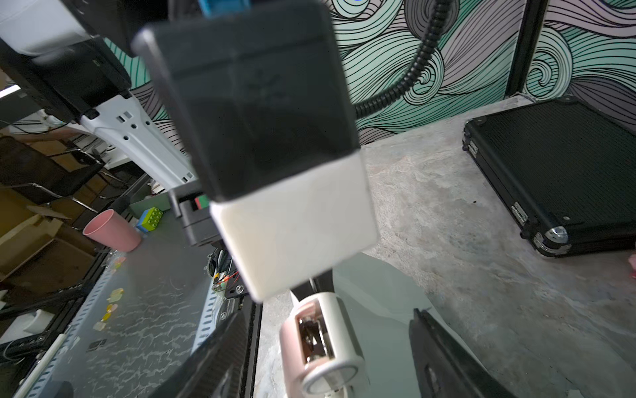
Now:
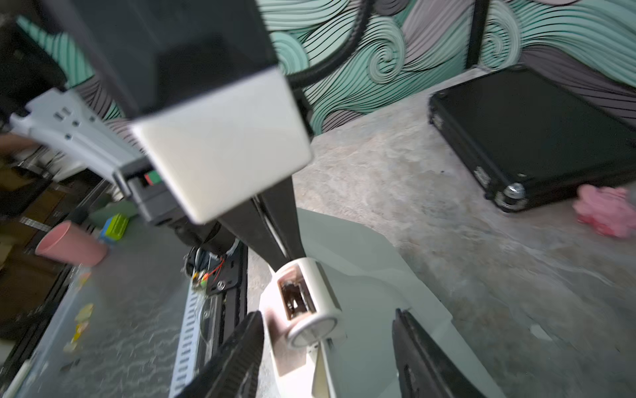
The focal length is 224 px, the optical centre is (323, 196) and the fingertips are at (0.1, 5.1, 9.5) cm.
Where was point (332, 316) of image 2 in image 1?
[353, 364]
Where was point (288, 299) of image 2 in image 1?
[306, 335]
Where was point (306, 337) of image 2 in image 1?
[324, 384]
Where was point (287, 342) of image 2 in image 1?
[302, 388]
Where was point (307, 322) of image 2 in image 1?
[325, 368]
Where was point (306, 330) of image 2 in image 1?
[323, 377]
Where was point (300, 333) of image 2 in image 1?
[317, 379]
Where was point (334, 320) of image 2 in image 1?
[355, 368]
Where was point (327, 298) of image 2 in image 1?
[347, 343]
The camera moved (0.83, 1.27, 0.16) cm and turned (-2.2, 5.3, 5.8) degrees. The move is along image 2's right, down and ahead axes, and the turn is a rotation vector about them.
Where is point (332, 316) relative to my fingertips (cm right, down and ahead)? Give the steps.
Same point in image 1: (353, 364)
Lens distortion: small, but non-square pixels can throw off triangulation
Estimated depth ≈ 9.9 cm
Right of the camera ≈ 0.4 cm
Down from the camera ≈ 4.9 cm
From the fingertips = (right, down, depth) - fingertips = (0.4, 4.9, 9.9) - (0.1, 5.1, 9.5) = (0.3, -0.2, 0.4) cm
Is that point where the fingertips would close? yes
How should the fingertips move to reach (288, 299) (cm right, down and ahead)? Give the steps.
Same point in image 1: (306, 335)
Lens distortion: small, but non-square pixels can throw off triangulation
Estimated depth ≈ 10.6 cm
Right of the camera ≈ -1.7 cm
Down from the camera ≈ 4.6 cm
From the fingertips = (right, down, depth) - fingertips = (-1.7, 4.6, 10.6) - (0.1, 5.1, 9.5) = (-1.8, -0.5, 1.1) cm
Is that point where the fingertips would close? maybe
